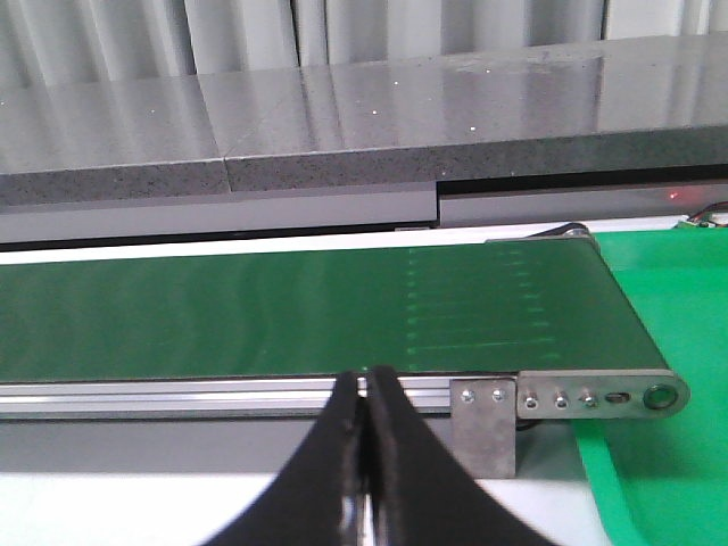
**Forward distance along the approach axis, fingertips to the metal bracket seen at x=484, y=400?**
15.2 cm.

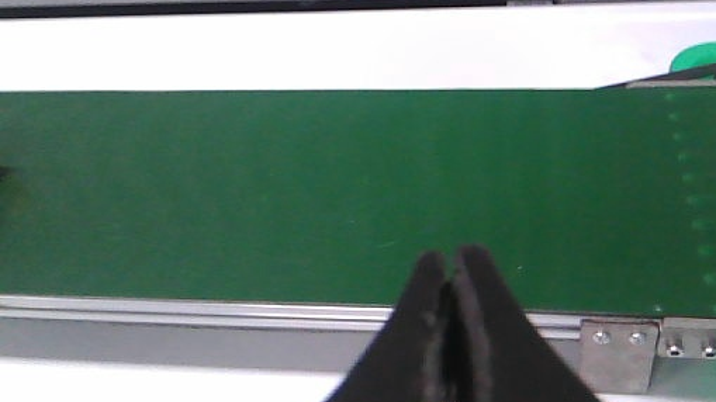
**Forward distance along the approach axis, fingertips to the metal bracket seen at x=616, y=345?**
16.2 cm.

